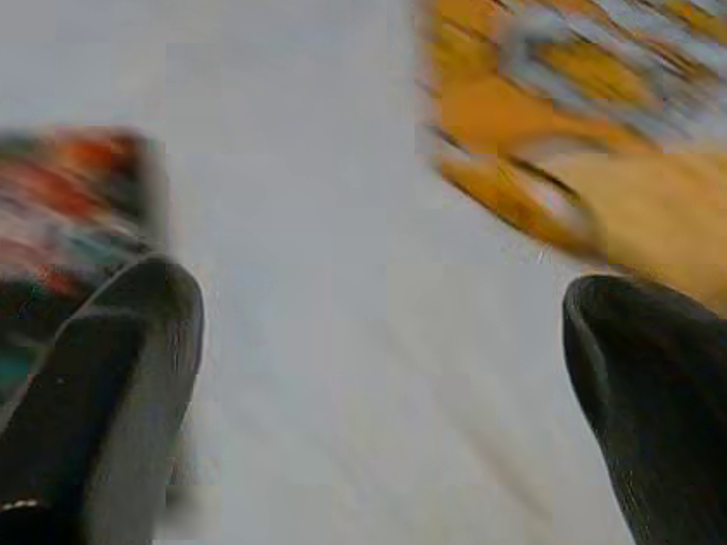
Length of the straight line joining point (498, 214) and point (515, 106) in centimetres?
My estimate is 13.0 centimetres.
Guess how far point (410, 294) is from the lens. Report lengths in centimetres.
Looks like 33.8 centimetres.
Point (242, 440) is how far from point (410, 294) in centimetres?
About 11.3 centimetres apart.
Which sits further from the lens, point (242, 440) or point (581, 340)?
It would be point (242, 440).
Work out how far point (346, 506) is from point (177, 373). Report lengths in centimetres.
Estimated: 18.4 centimetres.
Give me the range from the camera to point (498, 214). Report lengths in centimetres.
It's about 39.3 centimetres away.
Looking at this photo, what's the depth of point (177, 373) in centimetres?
8.8 centimetres.
